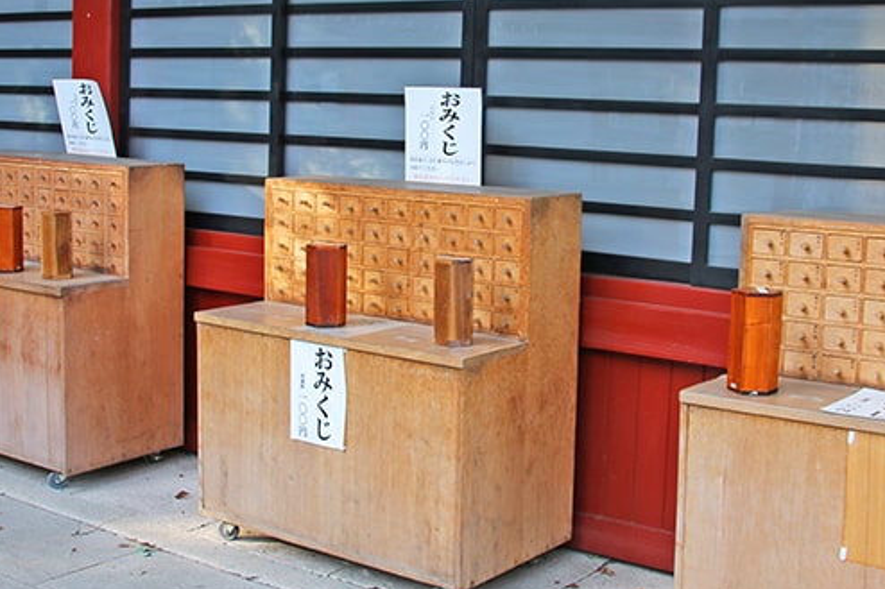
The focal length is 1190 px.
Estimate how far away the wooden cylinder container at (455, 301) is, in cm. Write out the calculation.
Edges: (453, 256), (453, 347)
Physical size ≈ 32.5 cm
Size in the image = 347 - 256 = 91 px
Depth = focal length · physical size / size in the image = 1190 · 32.5 / 91 = 425.0 cm
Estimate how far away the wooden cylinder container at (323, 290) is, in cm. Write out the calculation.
Edges: (326, 242), (326, 328)
Physical size ≈ 33.1 cm
Size in the image = 328 - 242 = 86 px
Depth = focal length · physical size / size in the image = 1190 · 33.1 / 86 = 458.0 cm
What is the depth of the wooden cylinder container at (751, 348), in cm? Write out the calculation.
Edges: (758, 288), (751, 396)
Physical size ≈ 33.5 cm
Size in the image = √((758 - 751)² + (396 - 288)²) = 108 px
Depth = focal length · physical size / size in the image = 1190 · 33.5 / 108 = 369.1 cm
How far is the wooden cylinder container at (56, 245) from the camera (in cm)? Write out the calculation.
Edges: (56, 211), (56, 279)
Physical size ≈ 32.4 cm
Size in the image = 279 - 211 = 68 px
Depth = focal length · physical size / size in the image = 1190 · 32.4 / 68 = 567.0 cm
